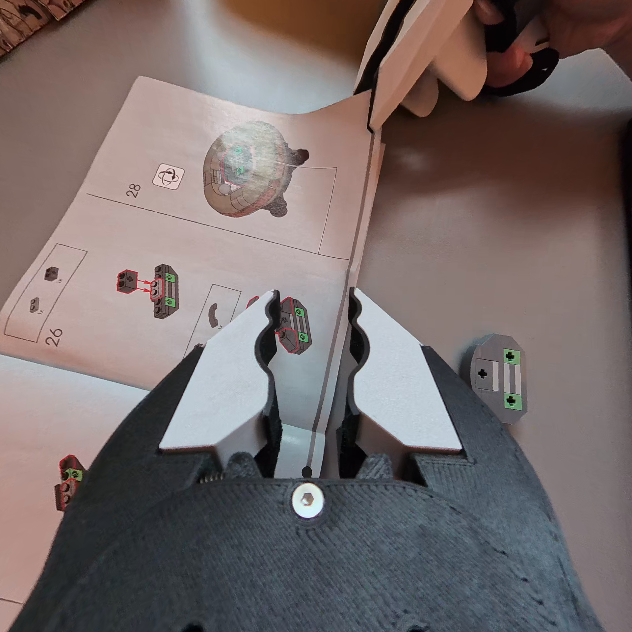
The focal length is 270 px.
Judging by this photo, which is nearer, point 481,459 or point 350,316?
point 481,459

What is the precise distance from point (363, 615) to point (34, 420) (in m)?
0.163

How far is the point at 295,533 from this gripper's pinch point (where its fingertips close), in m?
0.119

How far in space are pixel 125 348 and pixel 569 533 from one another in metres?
0.255

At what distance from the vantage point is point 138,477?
58 mm

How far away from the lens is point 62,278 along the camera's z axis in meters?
0.147

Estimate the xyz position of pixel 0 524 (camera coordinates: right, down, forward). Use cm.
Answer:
(-14.0, 9.3, 11.8)

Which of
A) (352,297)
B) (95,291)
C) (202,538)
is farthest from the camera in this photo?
(95,291)

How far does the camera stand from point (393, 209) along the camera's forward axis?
0.177 meters

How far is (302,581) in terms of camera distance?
1.61 inches

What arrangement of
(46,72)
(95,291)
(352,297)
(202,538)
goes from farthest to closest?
(46,72)
(95,291)
(352,297)
(202,538)

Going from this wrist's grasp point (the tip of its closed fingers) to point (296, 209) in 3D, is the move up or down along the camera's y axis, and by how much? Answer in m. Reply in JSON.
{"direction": "up", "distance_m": 0.054}

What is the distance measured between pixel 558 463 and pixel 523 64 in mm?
248

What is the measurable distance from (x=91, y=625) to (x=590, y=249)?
0.280 metres

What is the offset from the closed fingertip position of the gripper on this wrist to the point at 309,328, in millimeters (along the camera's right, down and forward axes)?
(-3, 21, 0)

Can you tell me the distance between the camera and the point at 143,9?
0.641 ft

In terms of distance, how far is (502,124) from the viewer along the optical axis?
0.661 feet

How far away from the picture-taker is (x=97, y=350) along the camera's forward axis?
0.139 meters

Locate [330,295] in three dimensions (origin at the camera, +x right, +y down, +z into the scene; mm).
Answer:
(9, -13, 159)

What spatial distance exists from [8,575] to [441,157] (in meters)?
0.327

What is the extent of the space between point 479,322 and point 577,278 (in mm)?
80

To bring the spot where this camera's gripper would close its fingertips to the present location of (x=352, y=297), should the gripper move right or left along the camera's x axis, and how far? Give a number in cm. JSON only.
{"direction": "right", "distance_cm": 1.8}

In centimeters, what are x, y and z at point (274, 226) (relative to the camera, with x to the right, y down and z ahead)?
(-2.6, -5.6, 16.6)

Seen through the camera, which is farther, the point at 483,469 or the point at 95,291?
the point at 95,291

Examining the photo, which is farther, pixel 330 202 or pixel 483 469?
pixel 330 202

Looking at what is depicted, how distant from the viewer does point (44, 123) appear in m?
0.167

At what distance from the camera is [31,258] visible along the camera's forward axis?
5.82 inches
